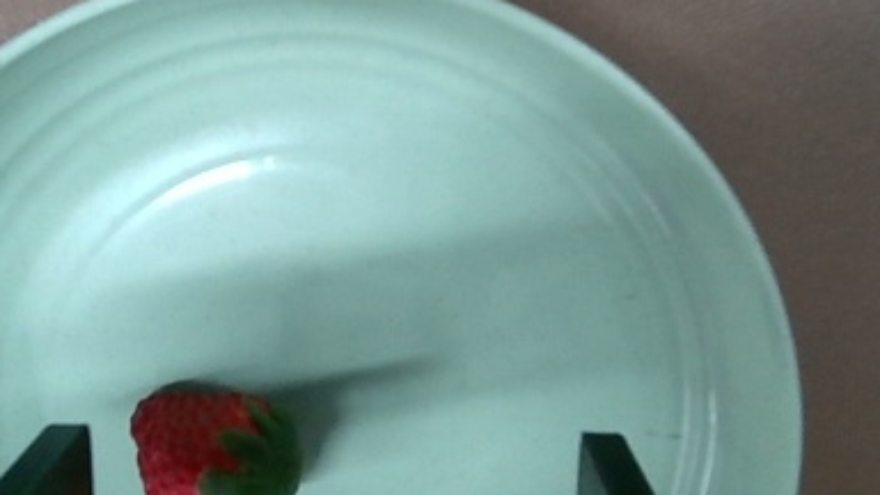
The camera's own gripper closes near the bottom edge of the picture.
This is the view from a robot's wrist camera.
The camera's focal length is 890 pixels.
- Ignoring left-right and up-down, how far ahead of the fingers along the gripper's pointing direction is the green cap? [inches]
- 0.4 in.
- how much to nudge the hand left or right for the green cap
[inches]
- Left: 0.6 in.
